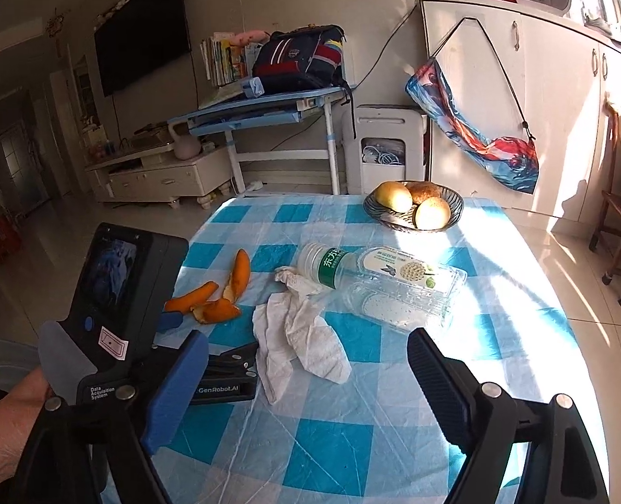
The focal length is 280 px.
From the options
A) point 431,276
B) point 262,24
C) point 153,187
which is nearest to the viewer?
point 431,276

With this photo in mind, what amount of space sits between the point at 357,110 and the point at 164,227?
1.19 metres

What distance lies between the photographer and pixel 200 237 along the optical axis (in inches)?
16.38

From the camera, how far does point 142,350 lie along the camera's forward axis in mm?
133

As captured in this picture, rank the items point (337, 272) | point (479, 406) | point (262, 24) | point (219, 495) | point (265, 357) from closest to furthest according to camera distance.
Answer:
point (479, 406) → point (219, 495) → point (265, 357) → point (337, 272) → point (262, 24)

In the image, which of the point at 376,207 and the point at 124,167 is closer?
the point at 376,207

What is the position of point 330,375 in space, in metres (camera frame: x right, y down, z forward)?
(0.016, 0.098, 0.209)

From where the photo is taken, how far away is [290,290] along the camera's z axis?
0.939 ft

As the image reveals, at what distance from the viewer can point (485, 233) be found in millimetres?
336

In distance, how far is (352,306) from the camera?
250 mm

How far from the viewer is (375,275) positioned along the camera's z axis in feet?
0.74

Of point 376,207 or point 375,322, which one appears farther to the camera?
point 376,207

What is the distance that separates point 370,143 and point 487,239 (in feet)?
3.12

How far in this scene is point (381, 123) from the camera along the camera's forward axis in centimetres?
106.2

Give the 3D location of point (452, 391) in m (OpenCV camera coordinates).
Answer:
(0.044, 0.042, 0.071)

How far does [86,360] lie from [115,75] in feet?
8.50

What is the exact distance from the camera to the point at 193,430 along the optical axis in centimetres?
17.6

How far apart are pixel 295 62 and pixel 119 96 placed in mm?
1988

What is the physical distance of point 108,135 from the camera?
2.10 meters

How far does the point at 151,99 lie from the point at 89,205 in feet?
4.67

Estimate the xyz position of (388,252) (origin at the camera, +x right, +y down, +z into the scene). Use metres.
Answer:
(0.069, 0.000, 0.244)

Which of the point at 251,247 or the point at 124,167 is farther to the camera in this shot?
the point at 124,167

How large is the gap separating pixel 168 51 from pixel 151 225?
1.17 meters
